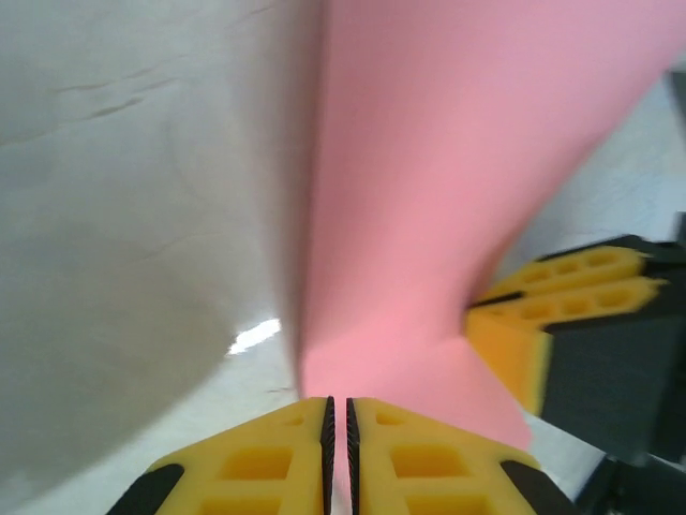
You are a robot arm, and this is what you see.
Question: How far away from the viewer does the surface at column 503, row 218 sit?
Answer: 17.1 cm

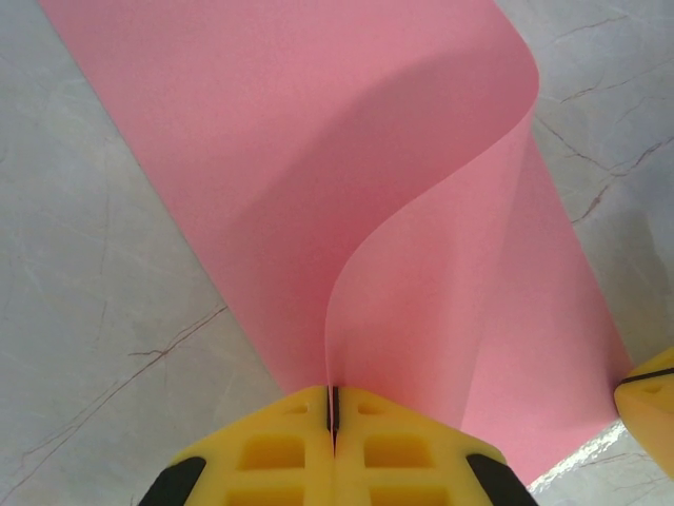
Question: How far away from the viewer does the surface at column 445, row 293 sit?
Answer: 11.1 cm

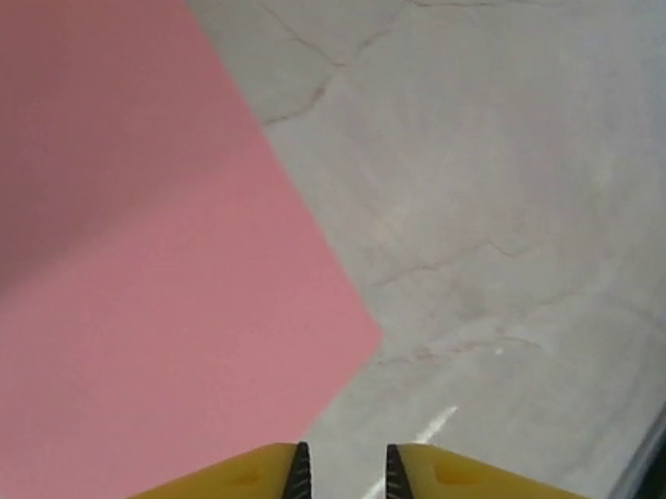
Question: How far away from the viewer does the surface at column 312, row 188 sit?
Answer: 17.2 cm

